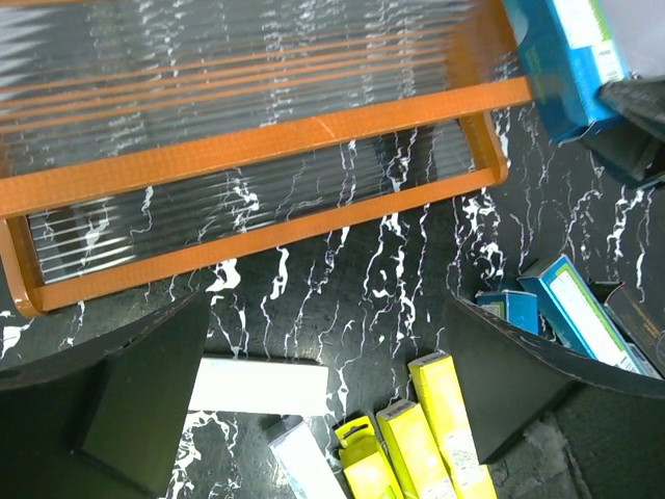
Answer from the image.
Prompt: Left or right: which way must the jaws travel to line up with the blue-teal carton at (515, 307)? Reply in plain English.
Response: With respect to the fingers, the blue-teal carton at (515, 307) is located on the right.

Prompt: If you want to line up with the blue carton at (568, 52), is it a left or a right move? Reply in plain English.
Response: Aligning the TCP with the blue carton at (568, 52) requires a shift to the right.

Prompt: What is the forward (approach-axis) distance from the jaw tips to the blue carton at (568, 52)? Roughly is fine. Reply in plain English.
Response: Looking down the gripper's axis, the fingertips are behind the blue carton at (568, 52) by 22 cm.

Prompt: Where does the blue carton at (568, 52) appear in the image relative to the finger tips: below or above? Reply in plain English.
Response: In the image, the blue carton at (568, 52) is above the finger tips.

